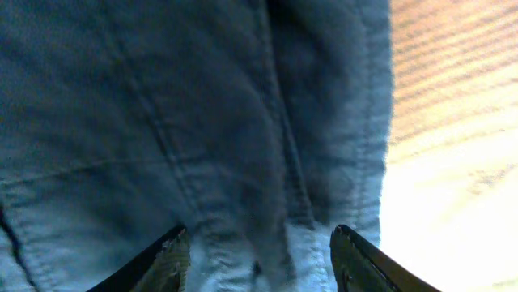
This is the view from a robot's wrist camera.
Compute the x-y correction (tool frame, no approach) needed to point the gripper at the navy fabric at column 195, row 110. Answer in centimetres. Roughly is fine. Digits only. Use signs: + is right and down.
-2, -4
The navy fabric — depth (centimetres)? Roughly is fine. Digits only.
9
